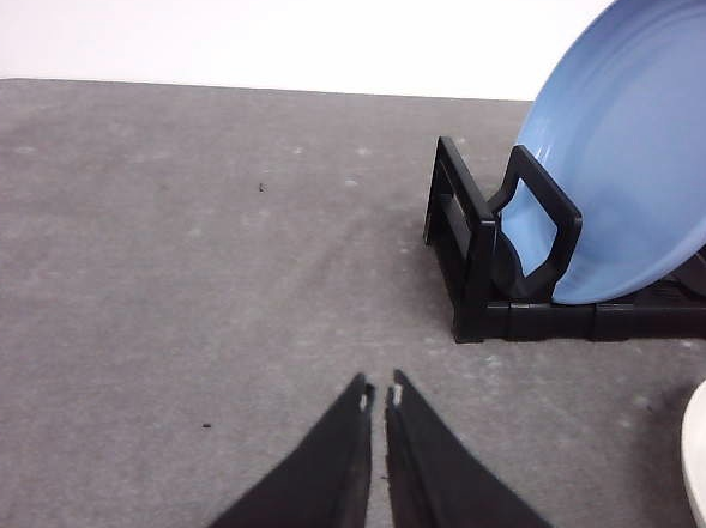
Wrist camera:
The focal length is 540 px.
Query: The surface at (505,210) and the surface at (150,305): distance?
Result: Around 24.2 centimetres
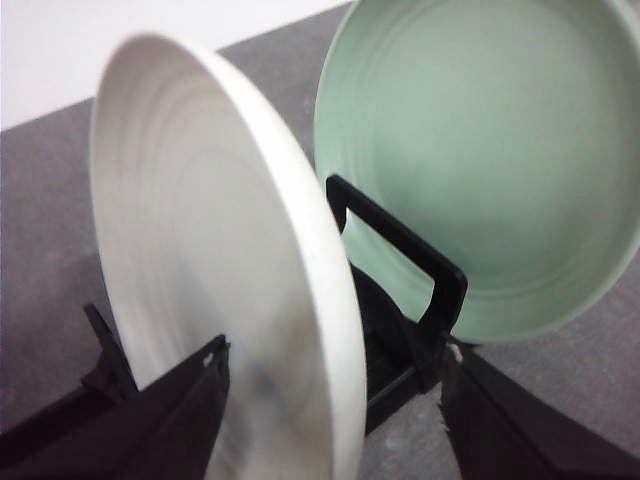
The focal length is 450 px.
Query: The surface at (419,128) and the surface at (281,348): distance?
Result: Around 16.4 centimetres
